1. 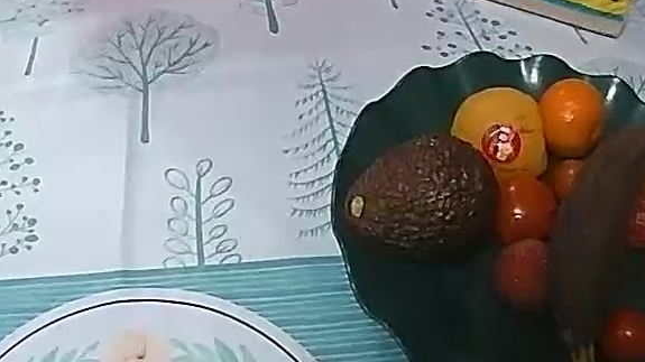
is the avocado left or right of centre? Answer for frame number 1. right
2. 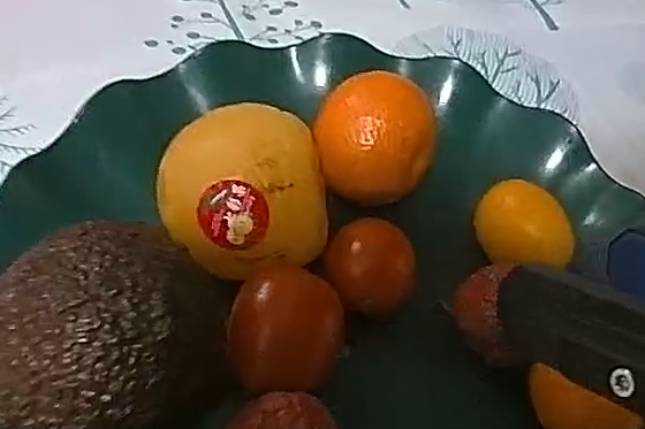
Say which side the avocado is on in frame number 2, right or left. left
